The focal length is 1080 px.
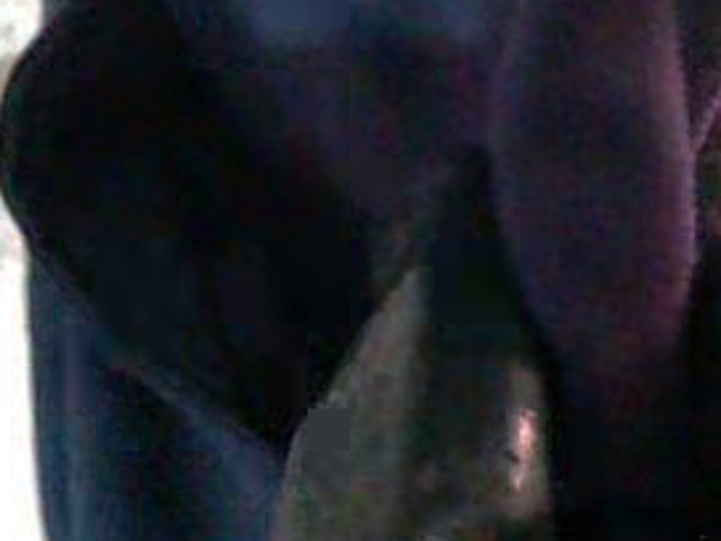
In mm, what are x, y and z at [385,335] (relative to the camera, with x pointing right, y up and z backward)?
(2, -4, -66)

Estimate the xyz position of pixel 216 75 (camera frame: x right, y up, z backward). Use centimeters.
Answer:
(-1.5, 2.0, -11.2)

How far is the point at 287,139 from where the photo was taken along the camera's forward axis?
10.9cm

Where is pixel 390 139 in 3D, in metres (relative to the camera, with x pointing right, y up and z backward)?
(0.003, 0.012, -0.099)

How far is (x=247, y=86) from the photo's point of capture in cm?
10.9

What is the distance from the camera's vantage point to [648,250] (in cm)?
6.4

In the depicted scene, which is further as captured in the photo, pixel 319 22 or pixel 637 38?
pixel 319 22

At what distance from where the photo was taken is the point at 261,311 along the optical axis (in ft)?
0.38

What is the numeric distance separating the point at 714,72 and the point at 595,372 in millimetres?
21

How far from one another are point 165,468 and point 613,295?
0.219ft

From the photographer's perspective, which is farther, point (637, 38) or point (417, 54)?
point (417, 54)

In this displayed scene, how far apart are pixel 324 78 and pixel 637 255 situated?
0.05 m

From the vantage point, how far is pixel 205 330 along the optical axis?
116 mm

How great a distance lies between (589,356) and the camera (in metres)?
0.07

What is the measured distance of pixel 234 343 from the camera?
0.378ft

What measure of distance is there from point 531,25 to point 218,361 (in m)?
0.06

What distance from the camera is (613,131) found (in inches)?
2.46

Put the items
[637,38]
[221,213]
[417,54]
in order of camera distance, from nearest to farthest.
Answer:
[637,38] < [417,54] < [221,213]

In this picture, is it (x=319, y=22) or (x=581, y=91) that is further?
(x=319, y=22)

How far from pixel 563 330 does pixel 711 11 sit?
0.072ft

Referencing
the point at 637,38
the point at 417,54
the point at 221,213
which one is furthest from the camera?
the point at 221,213

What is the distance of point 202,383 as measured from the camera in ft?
0.37
